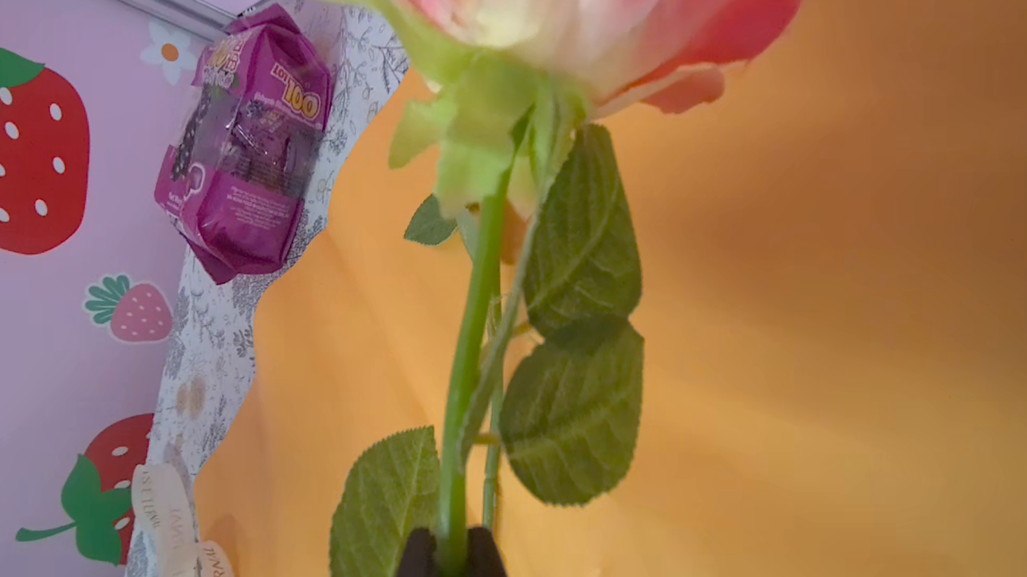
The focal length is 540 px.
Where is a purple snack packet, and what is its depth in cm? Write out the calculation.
Location: (236, 170)
Endpoints: (206, 269), (286, 12)
Apparent size = √((286 - 206)² + (269 - 12)²) = 269 px
Real size ≈ 18.0 cm
Distance from the camera = focal length · real size / apparent size = 540 · 18.0 / 269 = 36.1 cm
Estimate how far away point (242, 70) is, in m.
0.365
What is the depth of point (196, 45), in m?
0.640
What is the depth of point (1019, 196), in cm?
12.9
